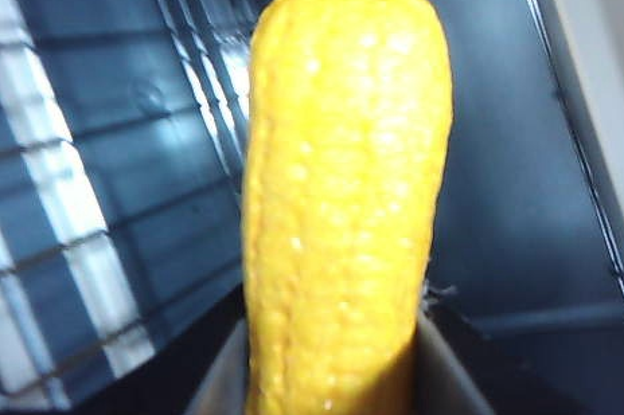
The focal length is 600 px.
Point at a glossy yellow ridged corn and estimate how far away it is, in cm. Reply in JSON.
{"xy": [350, 63], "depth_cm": 9.2}
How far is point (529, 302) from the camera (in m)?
0.324
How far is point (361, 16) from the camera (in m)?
0.094
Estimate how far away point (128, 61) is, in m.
0.238
